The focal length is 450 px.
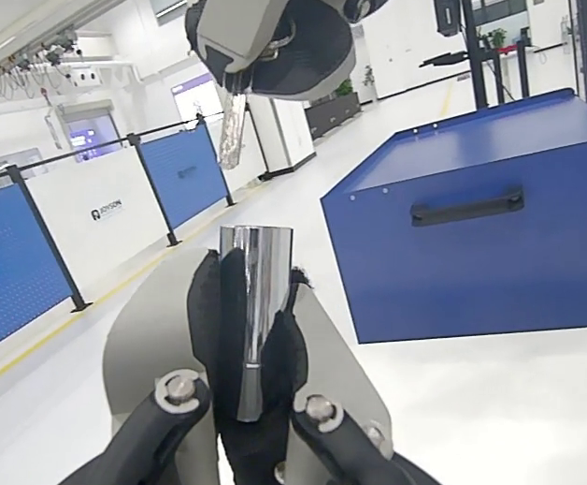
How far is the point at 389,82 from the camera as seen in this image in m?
7.840

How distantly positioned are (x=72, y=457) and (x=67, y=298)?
7.551 ft

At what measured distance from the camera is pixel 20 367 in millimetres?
2722

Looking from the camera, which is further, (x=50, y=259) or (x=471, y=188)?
(x=50, y=259)

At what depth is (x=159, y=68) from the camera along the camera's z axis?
6765 millimetres

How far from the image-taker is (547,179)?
58.6 centimetres

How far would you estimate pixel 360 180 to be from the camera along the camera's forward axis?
0.779m

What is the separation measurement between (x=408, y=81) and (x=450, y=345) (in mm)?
7679

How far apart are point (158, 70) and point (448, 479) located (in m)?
7.256

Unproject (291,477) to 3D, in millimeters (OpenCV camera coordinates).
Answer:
(0, 50, 91)

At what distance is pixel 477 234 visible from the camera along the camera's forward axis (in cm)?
63.4

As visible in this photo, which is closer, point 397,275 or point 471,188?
point 471,188

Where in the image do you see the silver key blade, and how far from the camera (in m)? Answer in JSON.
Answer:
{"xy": [233, 124], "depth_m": 0.161}

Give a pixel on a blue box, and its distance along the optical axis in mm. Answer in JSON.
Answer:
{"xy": [487, 236], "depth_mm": 630}

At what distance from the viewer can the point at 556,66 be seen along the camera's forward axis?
5695 mm

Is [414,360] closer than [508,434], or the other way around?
[508,434]

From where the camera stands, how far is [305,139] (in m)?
7.250

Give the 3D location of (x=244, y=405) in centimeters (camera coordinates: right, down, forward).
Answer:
(-1.2, 4.1, 10.9)

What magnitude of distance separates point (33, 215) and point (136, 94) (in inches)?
163.54

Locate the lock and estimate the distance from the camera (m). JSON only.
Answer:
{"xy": [255, 301], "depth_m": 0.114}
